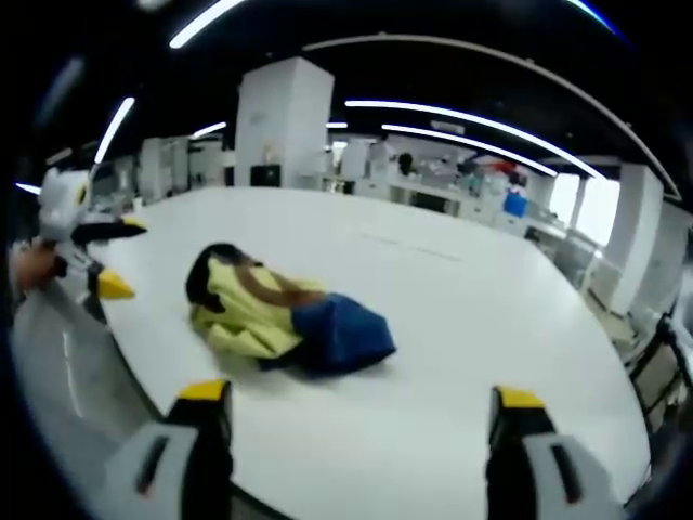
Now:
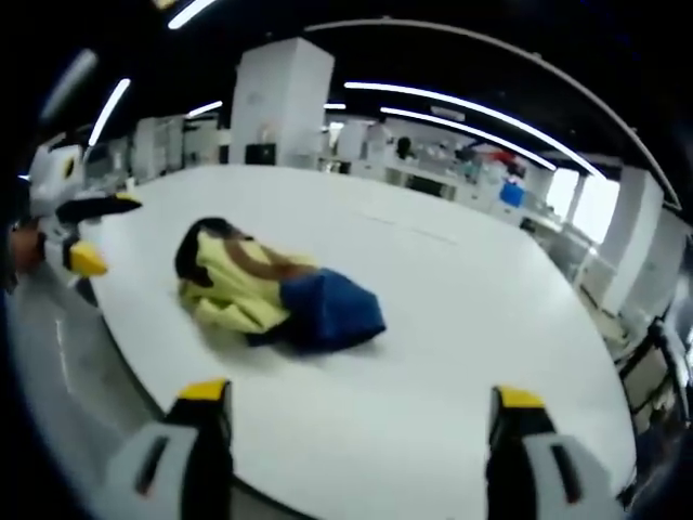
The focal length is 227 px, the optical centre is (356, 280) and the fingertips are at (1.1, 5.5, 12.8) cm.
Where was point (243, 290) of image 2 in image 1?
[254, 317]
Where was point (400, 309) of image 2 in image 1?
[408, 330]
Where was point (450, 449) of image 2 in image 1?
[457, 461]
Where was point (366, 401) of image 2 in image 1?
[377, 421]
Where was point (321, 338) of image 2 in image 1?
[332, 363]
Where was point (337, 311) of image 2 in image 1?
[348, 337]
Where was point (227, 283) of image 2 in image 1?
[239, 309]
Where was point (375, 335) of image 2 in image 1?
[385, 357]
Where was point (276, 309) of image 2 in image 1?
[288, 335]
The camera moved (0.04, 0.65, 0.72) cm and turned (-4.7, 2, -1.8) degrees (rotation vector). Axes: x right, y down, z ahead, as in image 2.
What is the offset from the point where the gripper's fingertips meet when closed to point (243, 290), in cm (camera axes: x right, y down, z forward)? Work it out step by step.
In image 1: (254, 317)
Lens distortion: small
Without the rotation = (254, 317) rotated by (4.7, -2, 1.8) degrees = (245, 295)
Disparity in y = 295 - 290 = 5 px, too small to triangulate
Depth: about 19.2 cm
Right of the camera: about -10.6 cm
Down from the camera: about 1.0 cm
Offset = (right, down, depth) - fingertips = (-10.6, 1.0, 19.2) - (1.1, 5.5, 12.8) = (-11.7, -4.5, 6.4) cm
Between the fingers? no
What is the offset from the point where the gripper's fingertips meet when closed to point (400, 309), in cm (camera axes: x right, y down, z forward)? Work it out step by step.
In image 1: (408, 330)
Lens distortion: small
Without the rotation = (408, 330) rotated by (4.7, -2, 1.8) degrees = (398, 312)
Disparity in y = 312 - 309 = 3 px, too small to triangulate
Depth: about 29.6 cm
Right of the camera = (x - centre x) * depth / focal length = (400 - 356) * 29.6 / 227 = 5.7 cm
Down from the camera = (y - centre y) * depth / focal length = (309 - 280) * 29.6 / 227 = 3.8 cm
Offset = (right, down, depth) - fingertips = (5.7, 3.8, 29.6) - (1.1, 5.5, 12.8) = (4.6, -1.7, 16.8) cm
Between the fingers? no
